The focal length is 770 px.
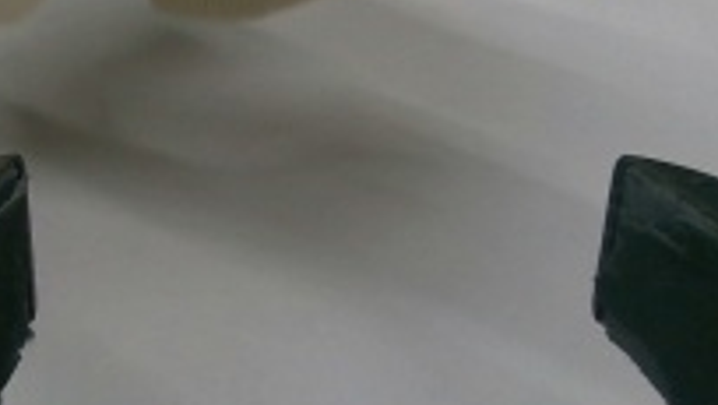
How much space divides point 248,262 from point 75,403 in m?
0.057

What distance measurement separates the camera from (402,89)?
269 mm

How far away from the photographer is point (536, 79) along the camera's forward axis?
280mm

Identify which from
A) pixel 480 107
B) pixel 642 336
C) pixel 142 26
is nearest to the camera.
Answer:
pixel 642 336

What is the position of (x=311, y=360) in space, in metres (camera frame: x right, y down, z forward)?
(-0.011, 0.036, 0.180)

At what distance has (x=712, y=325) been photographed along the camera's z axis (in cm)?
8.3

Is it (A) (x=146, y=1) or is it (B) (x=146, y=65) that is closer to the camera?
(B) (x=146, y=65)

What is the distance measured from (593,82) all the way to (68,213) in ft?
0.604

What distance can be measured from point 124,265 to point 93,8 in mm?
151

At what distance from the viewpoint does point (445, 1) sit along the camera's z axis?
1.060ft

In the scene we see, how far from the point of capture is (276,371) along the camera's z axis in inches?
6.94

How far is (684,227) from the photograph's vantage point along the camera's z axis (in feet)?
0.280

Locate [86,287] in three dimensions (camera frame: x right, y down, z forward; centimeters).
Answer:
(-7.0, 2.2, 19.0)

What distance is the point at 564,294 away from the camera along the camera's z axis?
7.96 inches

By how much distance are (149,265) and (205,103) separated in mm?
77

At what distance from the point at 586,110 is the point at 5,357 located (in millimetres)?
221

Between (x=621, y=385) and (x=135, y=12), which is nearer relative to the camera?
(x=621, y=385)

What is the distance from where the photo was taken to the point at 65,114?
9.66 inches

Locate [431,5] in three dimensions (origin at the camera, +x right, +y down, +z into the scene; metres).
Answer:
(0.029, -0.082, 0.321)

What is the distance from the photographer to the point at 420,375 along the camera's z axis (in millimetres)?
180

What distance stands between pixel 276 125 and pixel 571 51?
0.121 metres

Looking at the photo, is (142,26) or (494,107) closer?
(494,107)

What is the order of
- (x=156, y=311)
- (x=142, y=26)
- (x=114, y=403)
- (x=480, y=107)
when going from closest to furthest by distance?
(x=114, y=403)
(x=156, y=311)
(x=480, y=107)
(x=142, y=26)
